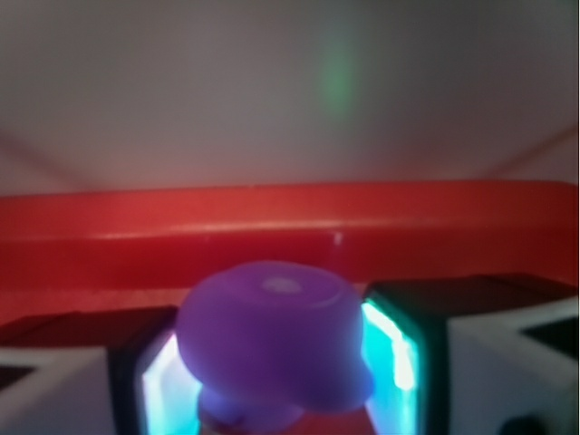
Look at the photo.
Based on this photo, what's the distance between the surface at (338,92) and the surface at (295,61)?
Around 15 millimetres, point to point.
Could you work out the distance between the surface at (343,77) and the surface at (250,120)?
roughly 30 millimetres
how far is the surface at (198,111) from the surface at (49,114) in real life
Looks like 46 millimetres.
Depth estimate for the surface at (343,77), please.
Depth: 87 millimetres.
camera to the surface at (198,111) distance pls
87 millimetres.
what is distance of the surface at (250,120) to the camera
Close to 89 millimetres.
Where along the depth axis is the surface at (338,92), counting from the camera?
About 88 millimetres.
